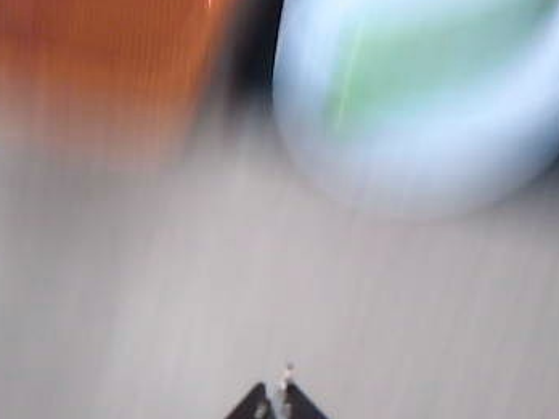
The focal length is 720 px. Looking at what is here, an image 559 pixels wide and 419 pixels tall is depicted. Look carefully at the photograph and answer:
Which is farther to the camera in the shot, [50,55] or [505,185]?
[50,55]

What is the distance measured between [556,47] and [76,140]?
323 mm

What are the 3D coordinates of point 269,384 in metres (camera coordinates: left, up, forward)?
(0.006, -0.102, 0.413)

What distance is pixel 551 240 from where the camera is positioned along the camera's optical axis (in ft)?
1.340

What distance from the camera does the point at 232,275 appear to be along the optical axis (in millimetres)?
448

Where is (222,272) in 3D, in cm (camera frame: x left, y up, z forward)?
(3.6, -3.9, 45.0)

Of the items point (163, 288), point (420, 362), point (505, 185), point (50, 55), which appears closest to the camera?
point (420, 362)

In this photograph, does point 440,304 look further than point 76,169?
No

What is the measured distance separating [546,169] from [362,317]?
13.7 centimetres

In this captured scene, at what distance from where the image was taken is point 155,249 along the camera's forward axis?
1.540ft

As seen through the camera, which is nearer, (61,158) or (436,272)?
(436,272)

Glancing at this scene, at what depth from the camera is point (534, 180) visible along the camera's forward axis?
0.424 meters

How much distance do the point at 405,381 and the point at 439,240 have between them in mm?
86

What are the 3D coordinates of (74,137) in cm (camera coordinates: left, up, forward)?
(14.6, 5.1, 52.2)

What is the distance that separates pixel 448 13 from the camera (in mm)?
475

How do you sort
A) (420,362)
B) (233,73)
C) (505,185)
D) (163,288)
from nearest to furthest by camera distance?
(420,362) < (505,185) < (163,288) < (233,73)

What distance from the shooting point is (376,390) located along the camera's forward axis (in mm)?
397

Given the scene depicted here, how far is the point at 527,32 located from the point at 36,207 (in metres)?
0.343

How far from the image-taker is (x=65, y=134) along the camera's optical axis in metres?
0.526

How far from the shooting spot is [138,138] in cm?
50.7

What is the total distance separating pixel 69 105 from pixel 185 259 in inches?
4.66

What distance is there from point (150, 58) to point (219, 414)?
9.95 inches

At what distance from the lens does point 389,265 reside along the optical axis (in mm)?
426
